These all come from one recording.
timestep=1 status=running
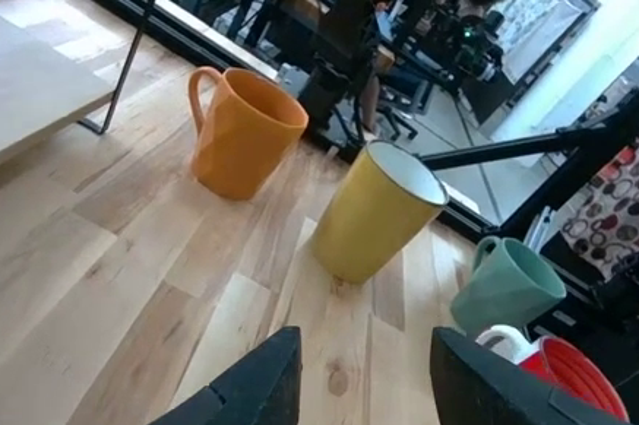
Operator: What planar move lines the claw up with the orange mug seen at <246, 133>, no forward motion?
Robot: left: 84 millimetres, then up: 24 millimetres
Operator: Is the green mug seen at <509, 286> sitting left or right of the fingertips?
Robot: right
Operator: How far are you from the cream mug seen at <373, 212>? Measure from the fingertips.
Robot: 324 millimetres
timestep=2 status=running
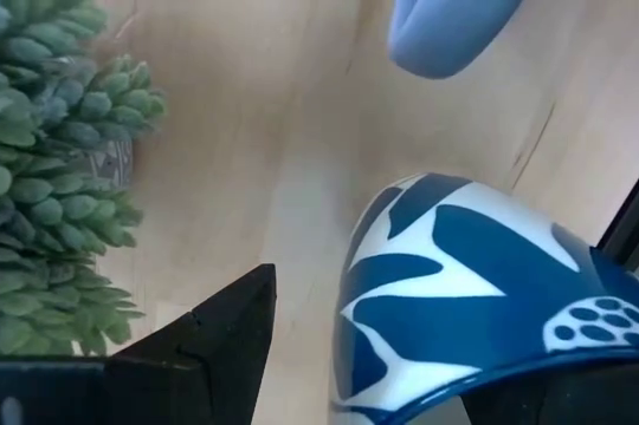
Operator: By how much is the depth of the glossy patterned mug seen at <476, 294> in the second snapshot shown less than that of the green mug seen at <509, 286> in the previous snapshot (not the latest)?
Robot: 424 millimetres
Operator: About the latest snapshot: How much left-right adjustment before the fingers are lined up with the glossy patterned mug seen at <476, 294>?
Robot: right: 18 millimetres
